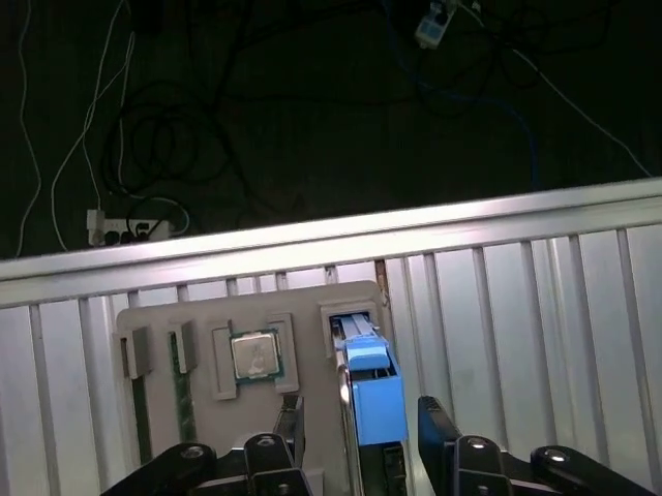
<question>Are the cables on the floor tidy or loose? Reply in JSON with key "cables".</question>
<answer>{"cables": "loose"}</answer>
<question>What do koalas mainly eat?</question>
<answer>Eucalyptus leaves</answer>
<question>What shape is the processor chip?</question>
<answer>The processor chip is roughly square.</answer>
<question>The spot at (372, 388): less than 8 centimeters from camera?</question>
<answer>no</answer>
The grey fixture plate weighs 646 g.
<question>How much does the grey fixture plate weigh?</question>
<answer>The grey fixture plate weighs 646 g.</answer>
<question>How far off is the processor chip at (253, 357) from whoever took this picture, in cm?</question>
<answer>31</answer>
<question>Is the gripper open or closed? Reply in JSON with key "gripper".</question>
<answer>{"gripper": "open"}</answer>
